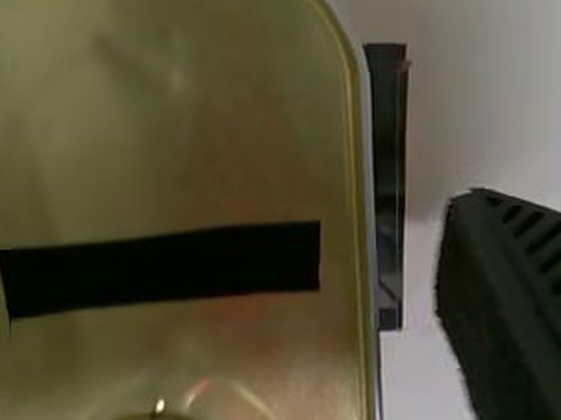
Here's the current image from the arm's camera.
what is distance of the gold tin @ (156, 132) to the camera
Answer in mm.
92 millimetres
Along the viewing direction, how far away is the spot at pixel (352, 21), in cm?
13 centimetres
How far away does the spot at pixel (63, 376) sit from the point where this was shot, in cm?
10 centimetres
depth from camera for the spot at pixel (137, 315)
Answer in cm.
10 centimetres
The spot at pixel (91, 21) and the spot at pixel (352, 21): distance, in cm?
6 centimetres
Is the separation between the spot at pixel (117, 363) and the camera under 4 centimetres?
no
